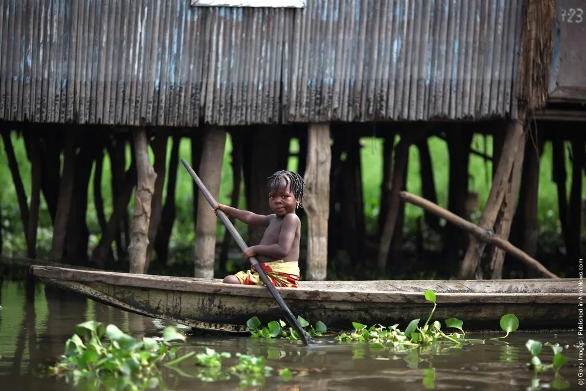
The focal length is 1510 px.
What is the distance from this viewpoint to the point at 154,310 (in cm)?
1066

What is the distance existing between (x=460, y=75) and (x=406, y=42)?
24.6 inches

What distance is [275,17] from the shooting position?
48.3ft

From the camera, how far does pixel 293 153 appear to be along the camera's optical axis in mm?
22656

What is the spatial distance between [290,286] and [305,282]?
1.51 metres

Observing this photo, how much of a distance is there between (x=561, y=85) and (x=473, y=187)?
2054 centimetres

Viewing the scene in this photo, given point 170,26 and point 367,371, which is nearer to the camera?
point 367,371

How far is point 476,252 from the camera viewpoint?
15.4 m

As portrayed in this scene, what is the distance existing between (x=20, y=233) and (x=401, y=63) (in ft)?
42.7

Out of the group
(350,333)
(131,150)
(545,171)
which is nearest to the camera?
(350,333)

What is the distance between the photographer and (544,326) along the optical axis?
1223cm

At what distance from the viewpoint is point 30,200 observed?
18266 millimetres

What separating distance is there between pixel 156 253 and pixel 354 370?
12.4m

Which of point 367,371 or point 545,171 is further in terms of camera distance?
point 545,171

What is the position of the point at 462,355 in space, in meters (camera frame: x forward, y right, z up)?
(10.24, 1.15, -1.09)

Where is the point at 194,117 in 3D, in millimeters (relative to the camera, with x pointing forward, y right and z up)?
(14727, -960, 762)

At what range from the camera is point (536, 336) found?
1193cm

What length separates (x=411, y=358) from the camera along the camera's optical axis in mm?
9992

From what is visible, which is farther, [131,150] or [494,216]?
[131,150]

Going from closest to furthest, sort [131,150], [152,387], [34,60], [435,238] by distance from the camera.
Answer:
[152,387], [34,60], [131,150], [435,238]

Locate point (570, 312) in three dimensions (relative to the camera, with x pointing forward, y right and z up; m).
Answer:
(12.13, 2.24, -0.94)

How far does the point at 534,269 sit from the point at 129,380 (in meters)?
7.24

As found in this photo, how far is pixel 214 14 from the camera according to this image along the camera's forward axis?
14.7 meters
